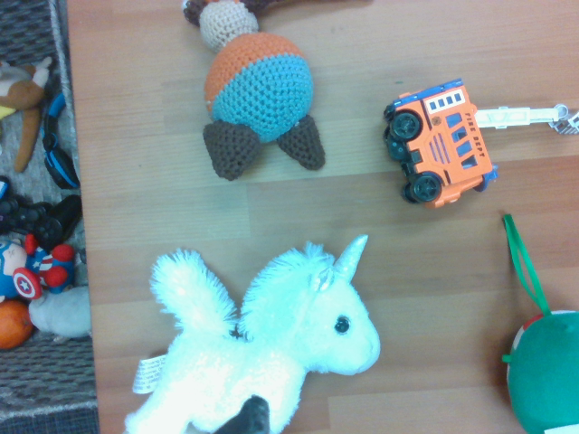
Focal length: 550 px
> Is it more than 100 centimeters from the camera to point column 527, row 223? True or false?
false
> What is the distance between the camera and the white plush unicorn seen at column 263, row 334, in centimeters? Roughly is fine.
39 centimeters
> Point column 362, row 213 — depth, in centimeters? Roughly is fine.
43 centimeters
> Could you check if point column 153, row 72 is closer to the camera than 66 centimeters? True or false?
true
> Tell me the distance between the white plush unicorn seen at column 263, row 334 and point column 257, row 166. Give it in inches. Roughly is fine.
5 inches
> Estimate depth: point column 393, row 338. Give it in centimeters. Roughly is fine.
42 centimeters
